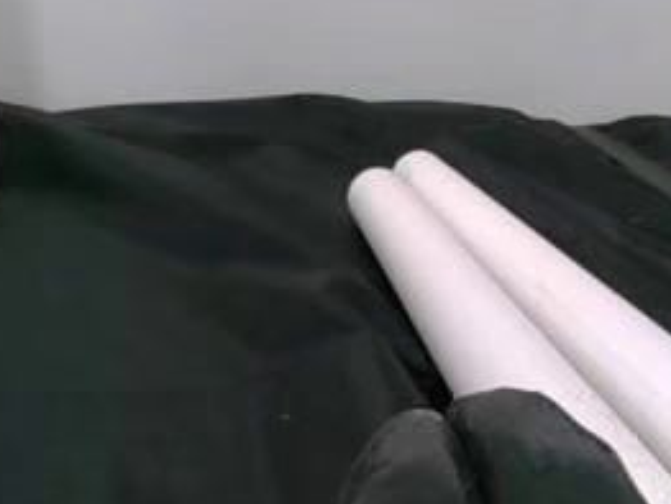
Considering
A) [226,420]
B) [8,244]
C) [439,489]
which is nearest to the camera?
[439,489]

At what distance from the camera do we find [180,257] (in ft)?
1.306

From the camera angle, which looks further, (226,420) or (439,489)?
(226,420)

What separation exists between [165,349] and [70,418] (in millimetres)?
42

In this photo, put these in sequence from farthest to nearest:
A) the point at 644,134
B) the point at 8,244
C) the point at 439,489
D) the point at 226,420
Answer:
the point at 644,134
the point at 8,244
the point at 226,420
the point at 439,489

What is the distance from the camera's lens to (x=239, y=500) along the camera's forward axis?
249mm

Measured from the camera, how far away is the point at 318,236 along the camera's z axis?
41.6 cm

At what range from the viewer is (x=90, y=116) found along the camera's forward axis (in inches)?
21.38

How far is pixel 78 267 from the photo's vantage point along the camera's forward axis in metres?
0.389

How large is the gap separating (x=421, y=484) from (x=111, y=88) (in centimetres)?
52.4

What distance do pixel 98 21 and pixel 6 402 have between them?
12.06 inches

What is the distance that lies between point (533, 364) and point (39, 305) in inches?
7.47

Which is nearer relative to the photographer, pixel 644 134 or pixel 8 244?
pixel 8 244

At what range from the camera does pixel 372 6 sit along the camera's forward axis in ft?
1.887

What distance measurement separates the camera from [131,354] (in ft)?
1.062

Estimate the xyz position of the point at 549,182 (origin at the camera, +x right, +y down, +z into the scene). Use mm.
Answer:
(105, -33, 507)

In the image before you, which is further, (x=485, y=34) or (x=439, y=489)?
(x=485, y=34)

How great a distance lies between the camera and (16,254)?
0.397m

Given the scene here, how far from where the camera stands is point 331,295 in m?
0.357

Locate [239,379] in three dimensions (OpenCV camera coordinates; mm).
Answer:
(-28, 38, 308)

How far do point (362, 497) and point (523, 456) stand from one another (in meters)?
0.012

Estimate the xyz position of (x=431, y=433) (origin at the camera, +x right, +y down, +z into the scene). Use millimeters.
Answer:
(8, 15, 82)

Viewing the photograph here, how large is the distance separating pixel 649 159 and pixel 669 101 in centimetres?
8.2
